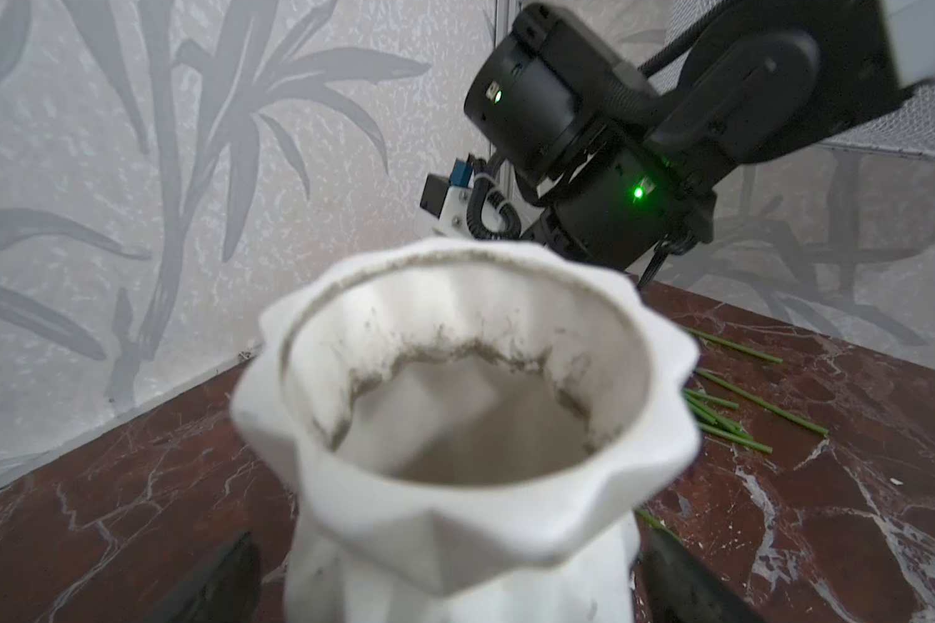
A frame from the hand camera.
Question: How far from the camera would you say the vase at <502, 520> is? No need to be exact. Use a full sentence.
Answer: The camera sees the vase at <502, 520> at a depth of 4 centimetres.

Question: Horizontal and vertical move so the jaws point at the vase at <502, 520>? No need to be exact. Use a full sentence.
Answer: Getting the TCP in line with the vase at <502, 520> takes 1 centimetre right and 5 centimetres up.

